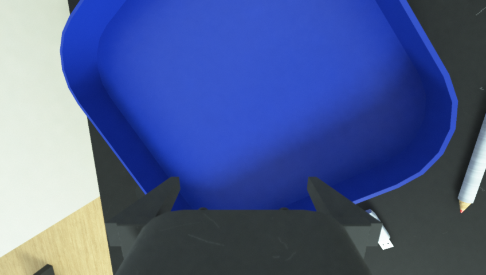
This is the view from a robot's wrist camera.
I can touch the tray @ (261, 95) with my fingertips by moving 0.019 m to the right, 0.038 m up and 0.119 m forward.
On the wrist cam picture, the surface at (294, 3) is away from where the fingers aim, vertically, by 0.126 m up.
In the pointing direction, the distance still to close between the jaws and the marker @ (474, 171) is 0.054 m.
